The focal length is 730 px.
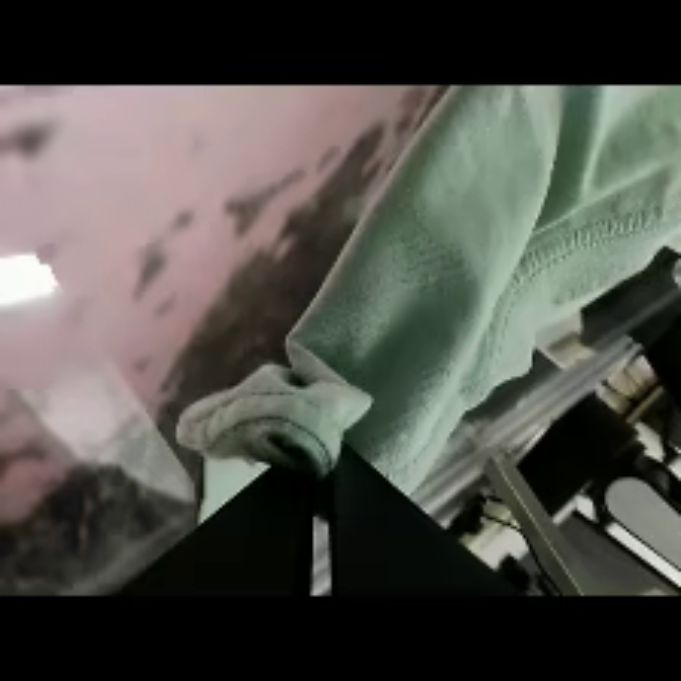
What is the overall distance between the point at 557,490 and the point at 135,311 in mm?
692

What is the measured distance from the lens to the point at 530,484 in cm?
84.1

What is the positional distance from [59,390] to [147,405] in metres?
0.040

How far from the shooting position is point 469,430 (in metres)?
0.569

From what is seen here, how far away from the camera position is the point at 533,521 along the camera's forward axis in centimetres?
64.3

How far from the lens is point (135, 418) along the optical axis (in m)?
0.265

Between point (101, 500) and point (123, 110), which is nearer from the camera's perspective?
point (123, 110)

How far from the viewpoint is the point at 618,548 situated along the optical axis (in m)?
1.610

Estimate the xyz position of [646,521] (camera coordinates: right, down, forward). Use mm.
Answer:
(345, 178, 766)

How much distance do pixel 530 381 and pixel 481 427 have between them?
6.0 cm

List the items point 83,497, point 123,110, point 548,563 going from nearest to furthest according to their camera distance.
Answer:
point 123,110 → point 83,497 → point 548,563

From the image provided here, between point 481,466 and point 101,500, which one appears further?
point 481,466

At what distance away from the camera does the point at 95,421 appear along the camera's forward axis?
0.252 meters

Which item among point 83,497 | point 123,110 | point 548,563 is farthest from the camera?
point 548,563

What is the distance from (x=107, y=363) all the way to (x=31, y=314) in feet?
0.124

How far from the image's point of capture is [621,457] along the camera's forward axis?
775 millimetres

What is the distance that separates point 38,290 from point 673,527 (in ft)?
2.403

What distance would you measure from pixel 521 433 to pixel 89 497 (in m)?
0.506

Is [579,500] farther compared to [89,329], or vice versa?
[579,500]

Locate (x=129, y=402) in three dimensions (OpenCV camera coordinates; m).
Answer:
(-0.066, 0.018, 0.257)

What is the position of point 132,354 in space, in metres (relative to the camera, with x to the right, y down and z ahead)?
(-0.061, 0.001, 0.242)

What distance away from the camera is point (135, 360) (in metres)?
0.245

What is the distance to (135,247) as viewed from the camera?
213 millimetres
